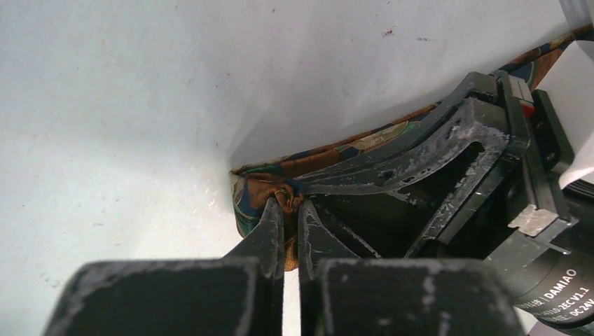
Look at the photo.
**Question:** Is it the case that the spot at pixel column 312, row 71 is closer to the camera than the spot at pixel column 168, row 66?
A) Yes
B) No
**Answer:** B) No

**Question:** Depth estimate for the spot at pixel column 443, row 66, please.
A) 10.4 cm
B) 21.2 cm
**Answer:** B) 21.2 cm

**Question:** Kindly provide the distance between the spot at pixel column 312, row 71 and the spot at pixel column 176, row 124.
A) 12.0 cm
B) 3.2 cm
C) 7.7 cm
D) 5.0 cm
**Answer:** C) 7.7 cm

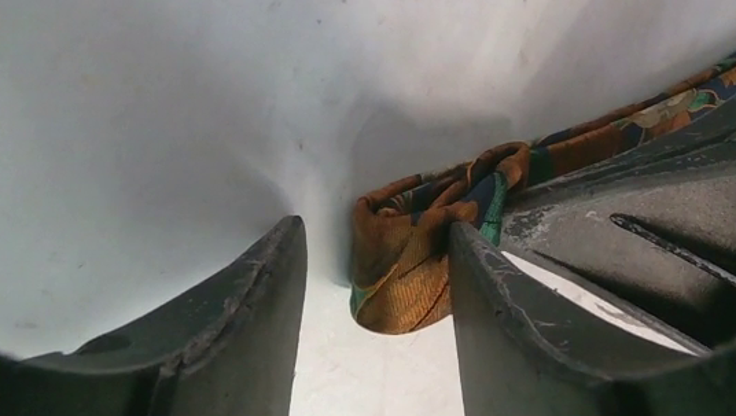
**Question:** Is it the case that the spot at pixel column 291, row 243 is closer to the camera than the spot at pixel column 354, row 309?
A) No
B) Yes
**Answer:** B) Yes

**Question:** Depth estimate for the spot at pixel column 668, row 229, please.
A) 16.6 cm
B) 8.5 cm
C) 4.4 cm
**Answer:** A) 16.6 cm

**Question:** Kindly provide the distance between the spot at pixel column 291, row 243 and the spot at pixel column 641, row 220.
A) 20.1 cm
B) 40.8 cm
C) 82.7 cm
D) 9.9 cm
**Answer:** D) 9.9 cm

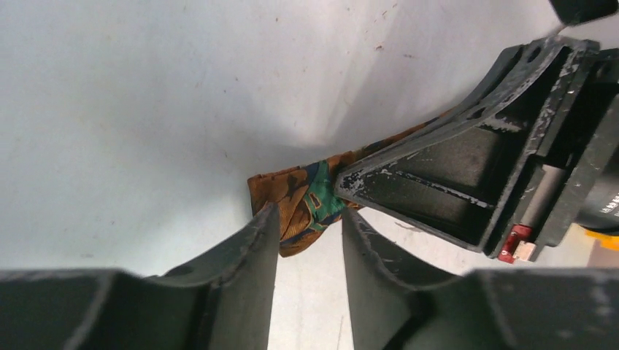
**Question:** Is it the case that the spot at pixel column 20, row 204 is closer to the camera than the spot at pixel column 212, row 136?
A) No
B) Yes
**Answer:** B) Yes

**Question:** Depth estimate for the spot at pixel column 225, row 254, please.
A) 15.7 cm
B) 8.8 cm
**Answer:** B) 8.8 cm

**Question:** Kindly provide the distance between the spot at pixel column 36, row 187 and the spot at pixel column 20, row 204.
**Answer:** 0.8 cm.

